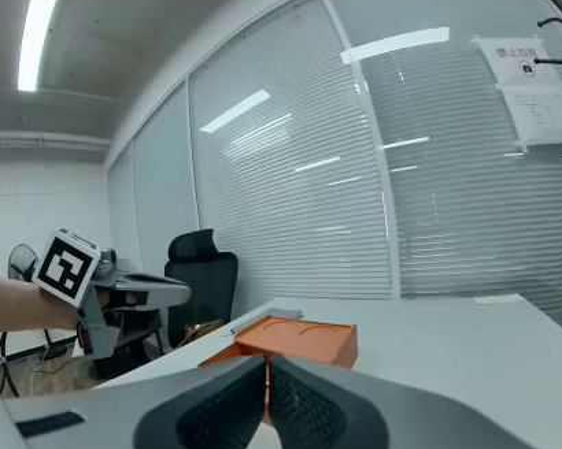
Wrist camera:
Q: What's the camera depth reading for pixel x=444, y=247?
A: 653 mm
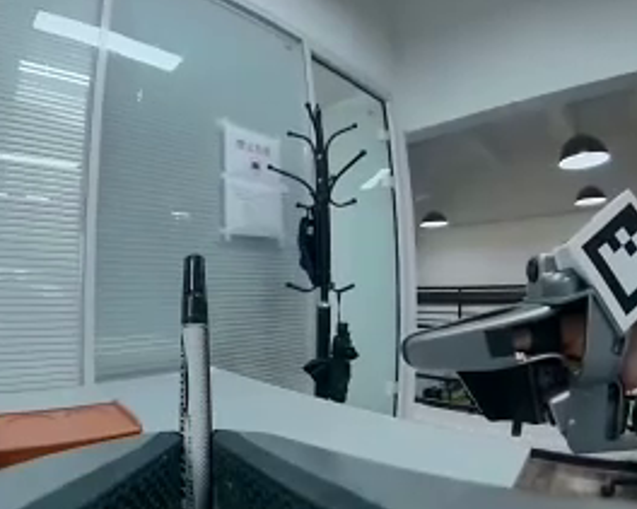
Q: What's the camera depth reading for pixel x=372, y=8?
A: 2694 mm
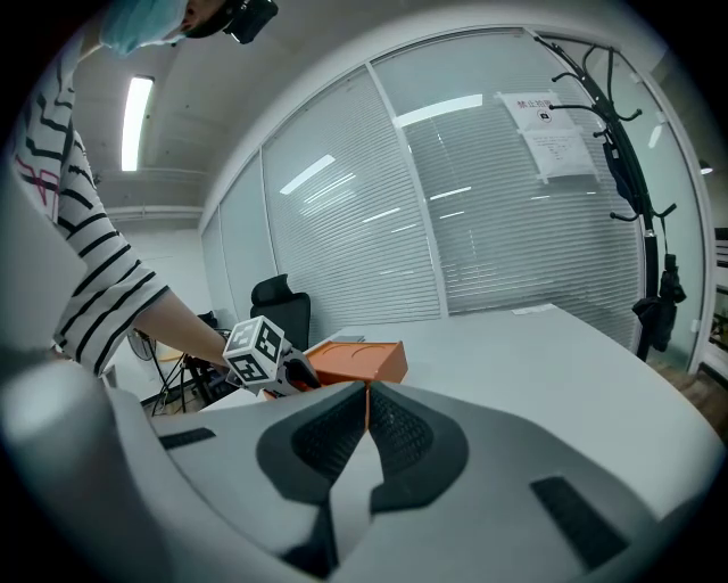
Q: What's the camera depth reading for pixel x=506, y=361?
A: 318 mm
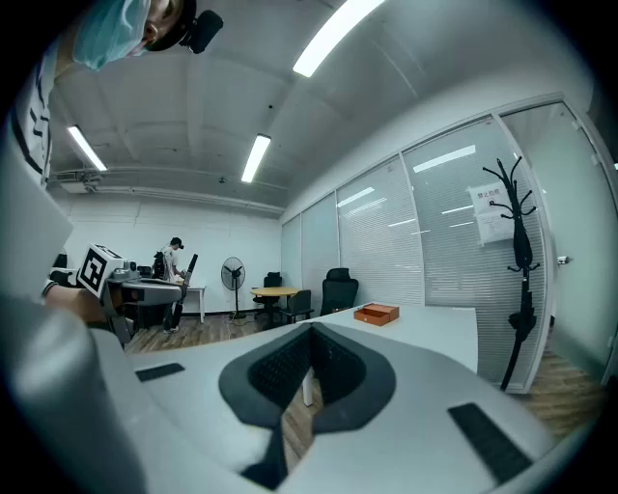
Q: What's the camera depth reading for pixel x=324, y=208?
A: 2430 mm
